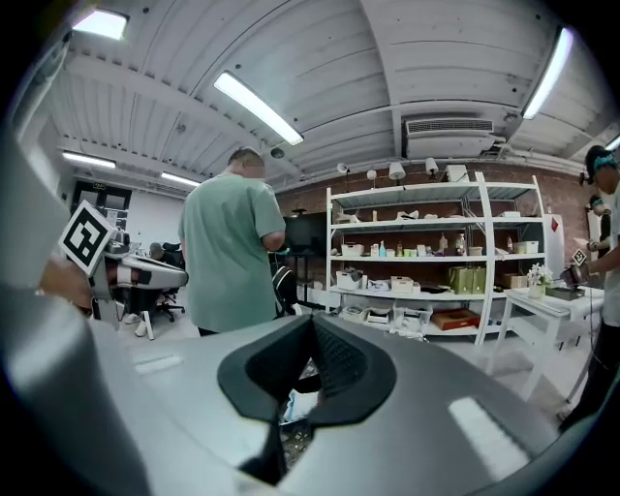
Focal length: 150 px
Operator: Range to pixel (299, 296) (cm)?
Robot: approximately 280.2 centimetres
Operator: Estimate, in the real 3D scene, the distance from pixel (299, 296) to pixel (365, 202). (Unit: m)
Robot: approximately 2.094 metres
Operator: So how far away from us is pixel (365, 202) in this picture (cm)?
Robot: approximately 211.4 centimetres
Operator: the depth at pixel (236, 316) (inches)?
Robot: approximately 21.3 inches
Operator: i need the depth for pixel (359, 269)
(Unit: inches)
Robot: approximately 88.3 inches
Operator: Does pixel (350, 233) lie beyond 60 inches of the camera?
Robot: yes
